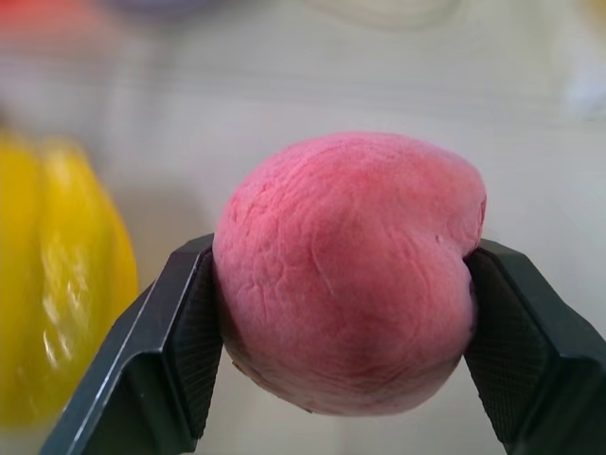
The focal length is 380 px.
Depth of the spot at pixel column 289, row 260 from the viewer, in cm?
Around 6.5 cm.
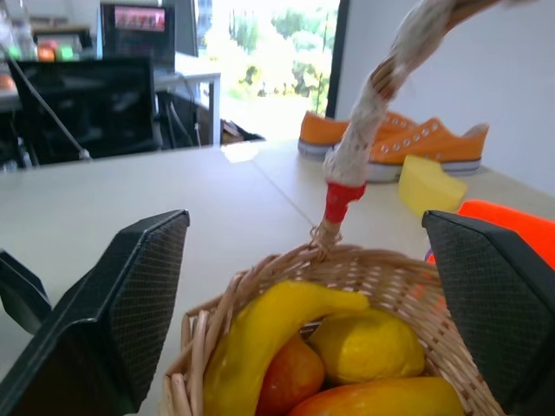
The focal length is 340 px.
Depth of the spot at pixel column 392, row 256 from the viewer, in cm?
Around 23.1 cm.
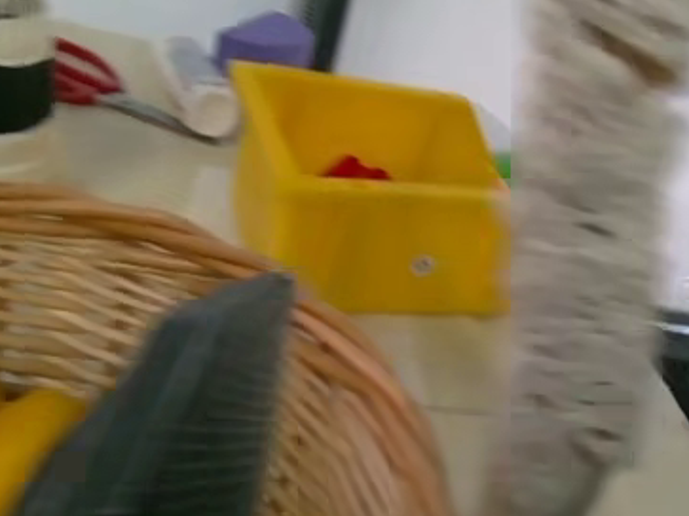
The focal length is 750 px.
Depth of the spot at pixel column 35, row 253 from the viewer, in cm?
Around 24.0 cm.
